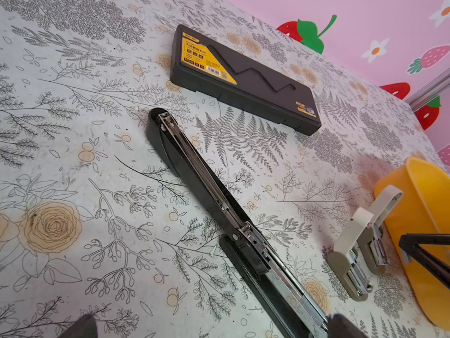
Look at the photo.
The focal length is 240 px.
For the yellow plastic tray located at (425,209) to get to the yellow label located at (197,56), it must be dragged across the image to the left.
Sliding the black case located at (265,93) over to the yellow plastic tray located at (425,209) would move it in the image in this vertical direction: down.
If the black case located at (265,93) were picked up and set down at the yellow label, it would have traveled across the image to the left.
